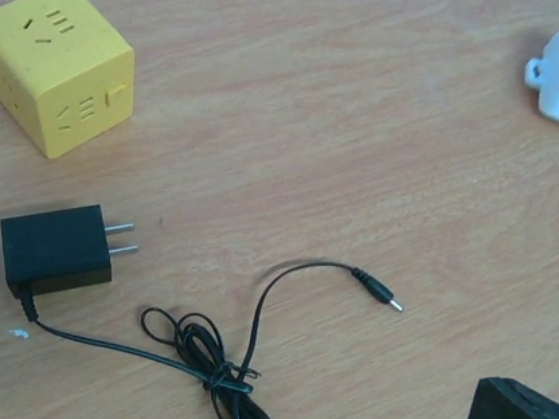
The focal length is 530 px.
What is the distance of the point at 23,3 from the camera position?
10.16 inches

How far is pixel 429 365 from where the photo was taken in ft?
0.956

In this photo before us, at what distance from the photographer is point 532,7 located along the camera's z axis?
0.469 metres

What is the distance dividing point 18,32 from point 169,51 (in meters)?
0.114

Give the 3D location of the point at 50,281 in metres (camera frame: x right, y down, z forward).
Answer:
(-0.108, 0.034, 0.237)

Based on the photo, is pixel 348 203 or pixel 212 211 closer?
pixel 212 211

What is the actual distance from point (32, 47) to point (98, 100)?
0.137ft

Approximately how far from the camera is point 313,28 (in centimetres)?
39.0

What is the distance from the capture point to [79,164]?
290mm

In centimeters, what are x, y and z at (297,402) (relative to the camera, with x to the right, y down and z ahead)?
(0.9, 9.6, 26.3)

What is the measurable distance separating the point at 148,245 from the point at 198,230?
2.9cm

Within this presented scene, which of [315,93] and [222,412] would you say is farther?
[315,93]

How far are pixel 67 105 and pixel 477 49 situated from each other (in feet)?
1.040

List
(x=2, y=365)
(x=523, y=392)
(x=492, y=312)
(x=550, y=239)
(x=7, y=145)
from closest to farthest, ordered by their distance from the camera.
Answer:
(x=523, y=392) → (x=2, y=365) → (x=7, y=145) → (x=492, y=312) → (x=550, y=239)

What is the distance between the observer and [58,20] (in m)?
0.259

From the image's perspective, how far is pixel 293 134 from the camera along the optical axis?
0.340m

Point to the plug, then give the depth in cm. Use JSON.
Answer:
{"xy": [57, 250], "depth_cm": 23.9}

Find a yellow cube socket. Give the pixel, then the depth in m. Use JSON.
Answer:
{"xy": [54, 63], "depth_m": 0.247}

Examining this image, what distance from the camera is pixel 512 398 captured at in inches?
3.39
